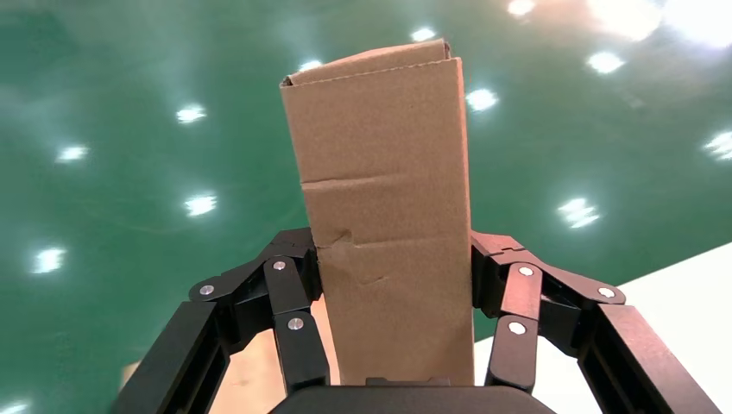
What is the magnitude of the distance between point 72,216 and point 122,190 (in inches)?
3.86

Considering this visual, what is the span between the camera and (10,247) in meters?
0.669

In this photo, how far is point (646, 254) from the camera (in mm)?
584

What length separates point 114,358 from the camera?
583mm

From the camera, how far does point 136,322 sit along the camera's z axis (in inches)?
23.63

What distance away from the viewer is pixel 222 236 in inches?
25.24

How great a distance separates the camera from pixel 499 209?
0.640m

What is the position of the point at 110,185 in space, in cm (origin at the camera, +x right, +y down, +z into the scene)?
(-48.6, -5.0, 70.5)

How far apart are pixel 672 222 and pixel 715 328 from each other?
0.165m

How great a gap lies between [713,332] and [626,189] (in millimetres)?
240

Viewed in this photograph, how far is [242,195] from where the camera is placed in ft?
2.204

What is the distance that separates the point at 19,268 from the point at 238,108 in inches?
18.82

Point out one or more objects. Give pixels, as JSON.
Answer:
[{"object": "box", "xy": [384, 173]}]

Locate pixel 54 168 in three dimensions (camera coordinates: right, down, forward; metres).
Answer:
(-0.615, -0.085, 0.732)

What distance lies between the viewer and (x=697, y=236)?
0.590 metres
